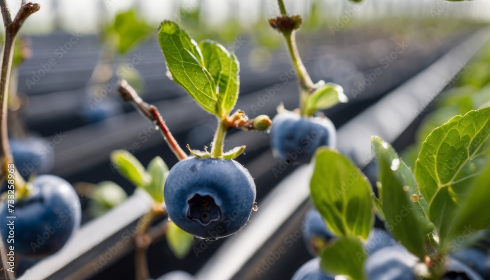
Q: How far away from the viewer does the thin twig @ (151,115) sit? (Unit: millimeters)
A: 114 millimeters
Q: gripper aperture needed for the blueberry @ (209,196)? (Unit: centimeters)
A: 1.6 centimeters
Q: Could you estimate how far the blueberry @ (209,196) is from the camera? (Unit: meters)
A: 0.108 meters
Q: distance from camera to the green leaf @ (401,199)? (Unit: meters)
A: 0.093 meters
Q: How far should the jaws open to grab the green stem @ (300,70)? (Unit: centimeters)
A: 0.2 centimeters
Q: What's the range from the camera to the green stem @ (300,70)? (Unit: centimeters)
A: 13.2 centimeters
